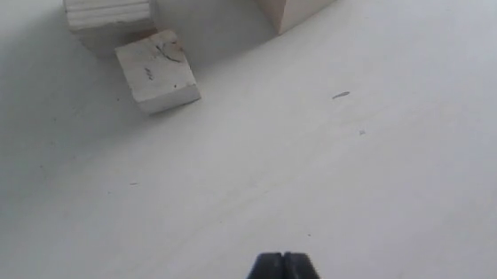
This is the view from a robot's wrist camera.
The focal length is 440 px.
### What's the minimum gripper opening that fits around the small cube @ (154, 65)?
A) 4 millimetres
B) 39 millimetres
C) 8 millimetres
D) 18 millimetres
B

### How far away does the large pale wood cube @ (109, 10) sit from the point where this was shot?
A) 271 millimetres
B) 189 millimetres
A

